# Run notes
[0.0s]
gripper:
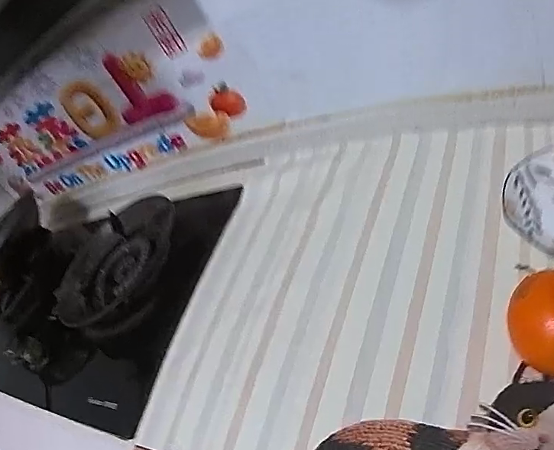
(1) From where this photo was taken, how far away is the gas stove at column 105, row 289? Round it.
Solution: 68 cm.
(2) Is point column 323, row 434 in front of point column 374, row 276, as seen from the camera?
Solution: Yes.
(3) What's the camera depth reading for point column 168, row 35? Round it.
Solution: 64 cm.
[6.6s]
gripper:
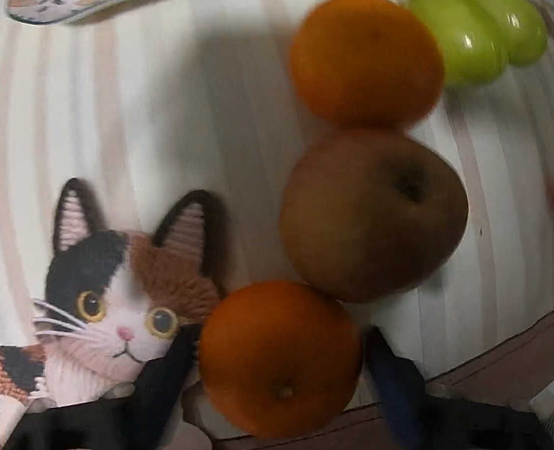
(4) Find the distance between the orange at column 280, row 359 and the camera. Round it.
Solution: 9 cm.
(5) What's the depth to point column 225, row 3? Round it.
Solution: 12 cm.
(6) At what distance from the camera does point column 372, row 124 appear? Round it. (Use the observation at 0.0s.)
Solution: 62 cm.
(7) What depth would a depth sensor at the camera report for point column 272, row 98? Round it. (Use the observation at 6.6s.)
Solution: 13 cm.
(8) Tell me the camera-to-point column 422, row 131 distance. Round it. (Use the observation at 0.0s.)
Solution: 60 cm.
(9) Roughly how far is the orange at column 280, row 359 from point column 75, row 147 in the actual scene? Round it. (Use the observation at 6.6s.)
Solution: 13 cm.
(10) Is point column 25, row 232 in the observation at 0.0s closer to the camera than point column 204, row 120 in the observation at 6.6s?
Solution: No.
